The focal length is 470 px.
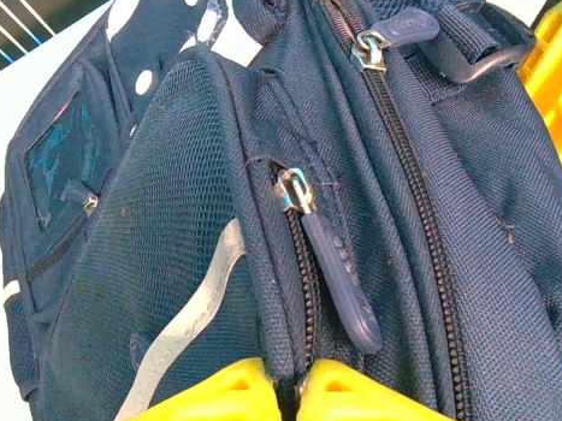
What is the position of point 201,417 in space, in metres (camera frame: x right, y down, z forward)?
(-0.012, 0.031, 0.070)

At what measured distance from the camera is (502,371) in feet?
0.29

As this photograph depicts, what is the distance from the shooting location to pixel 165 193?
0.376ft

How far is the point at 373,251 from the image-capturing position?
98mm

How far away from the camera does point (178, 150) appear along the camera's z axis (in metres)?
0.11

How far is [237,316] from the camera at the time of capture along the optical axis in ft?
0.31

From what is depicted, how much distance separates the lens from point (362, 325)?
0.09 metres

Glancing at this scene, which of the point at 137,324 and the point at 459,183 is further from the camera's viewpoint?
the point at 137,324

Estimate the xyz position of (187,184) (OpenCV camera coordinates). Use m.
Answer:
(-0.021, -0.006, 0.108)

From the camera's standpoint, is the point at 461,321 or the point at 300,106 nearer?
the point at 461,321

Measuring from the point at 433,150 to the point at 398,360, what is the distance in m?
0.05

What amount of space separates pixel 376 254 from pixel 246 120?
0.04m

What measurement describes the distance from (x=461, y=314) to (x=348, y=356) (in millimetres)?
23

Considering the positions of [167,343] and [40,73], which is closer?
[167,343]

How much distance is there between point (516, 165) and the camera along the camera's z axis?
0.11 m

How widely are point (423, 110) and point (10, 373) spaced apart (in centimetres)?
38.2

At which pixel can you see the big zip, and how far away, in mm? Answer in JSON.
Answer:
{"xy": [410, 193], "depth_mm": 99}

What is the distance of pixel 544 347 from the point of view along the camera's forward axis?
0.09 m
